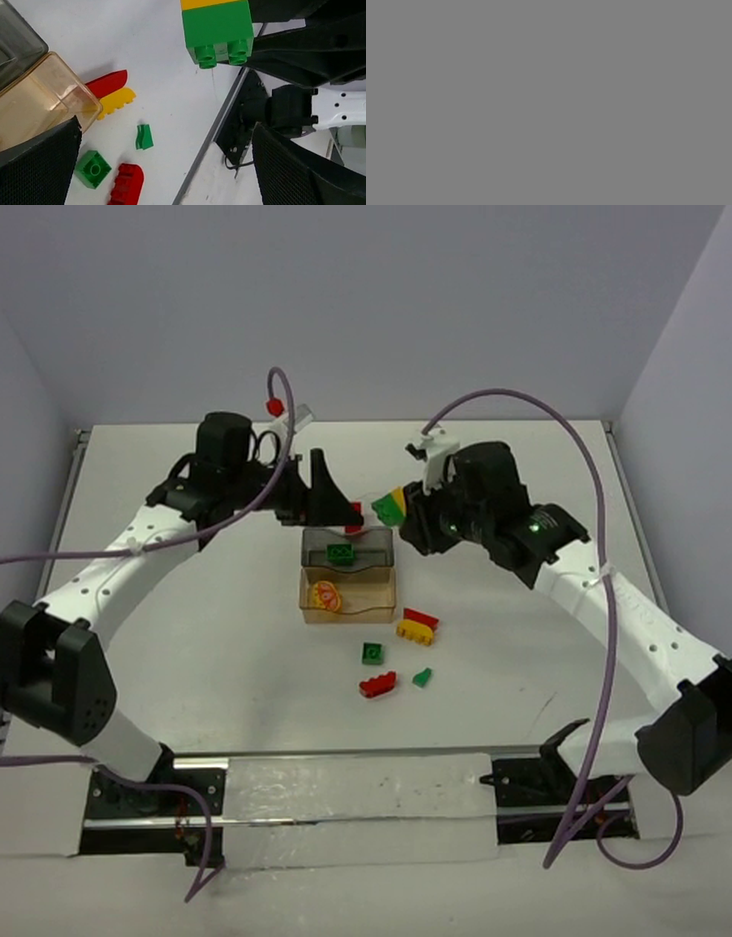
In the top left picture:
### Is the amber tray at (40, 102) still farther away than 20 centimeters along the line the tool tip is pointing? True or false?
false

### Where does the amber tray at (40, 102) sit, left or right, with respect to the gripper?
left

